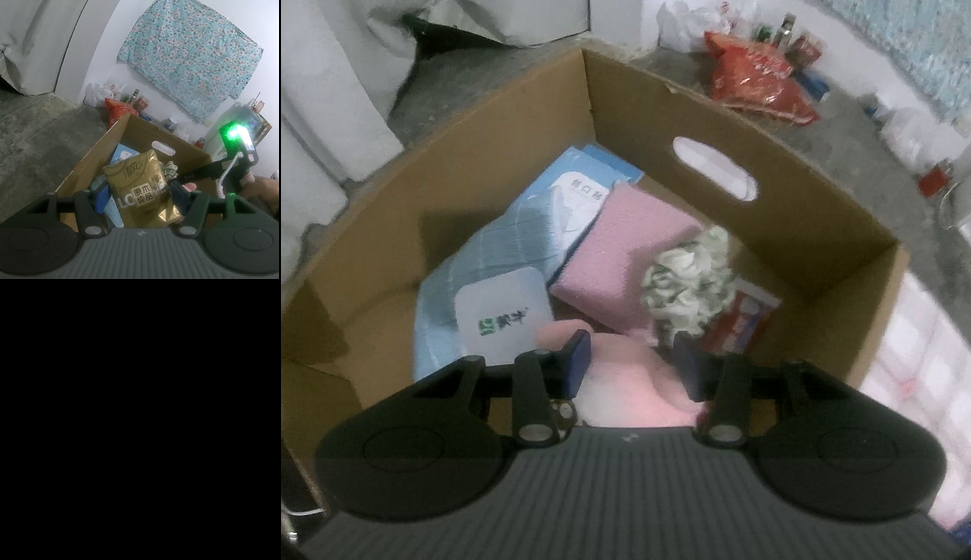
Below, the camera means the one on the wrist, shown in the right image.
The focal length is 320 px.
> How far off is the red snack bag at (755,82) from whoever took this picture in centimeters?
91.1
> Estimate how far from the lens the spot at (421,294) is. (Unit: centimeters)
22.7
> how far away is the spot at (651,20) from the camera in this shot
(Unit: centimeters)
92.0
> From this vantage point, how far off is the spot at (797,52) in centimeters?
102.7
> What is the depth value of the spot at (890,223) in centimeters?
85.1
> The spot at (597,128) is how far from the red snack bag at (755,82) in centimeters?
92.6
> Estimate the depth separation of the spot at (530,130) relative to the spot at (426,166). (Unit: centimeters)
5.5
